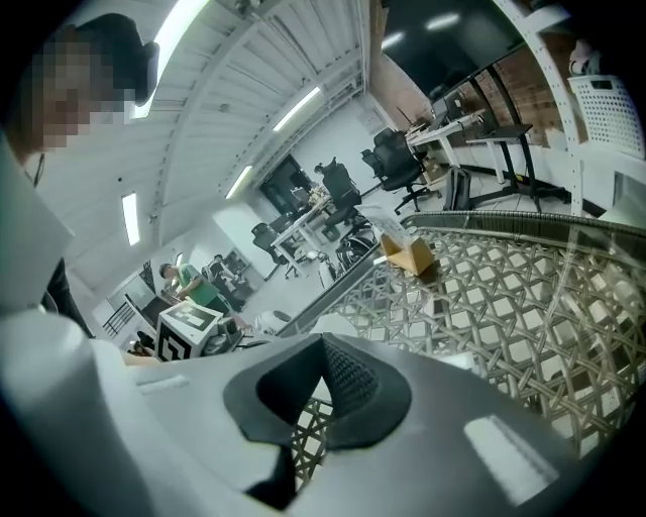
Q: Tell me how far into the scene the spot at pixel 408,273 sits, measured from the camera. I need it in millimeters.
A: Around 268 millimeters.
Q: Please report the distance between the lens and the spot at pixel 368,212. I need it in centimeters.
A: It's about 24.7 centimeters away.
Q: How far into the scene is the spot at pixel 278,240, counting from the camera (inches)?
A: Depth: 85.0 inches.
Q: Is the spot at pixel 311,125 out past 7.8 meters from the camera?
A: No.
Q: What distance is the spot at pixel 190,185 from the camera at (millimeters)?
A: That's 2393 millimeters.
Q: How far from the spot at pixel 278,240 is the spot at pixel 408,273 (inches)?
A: Straight line: 82.0 inches.
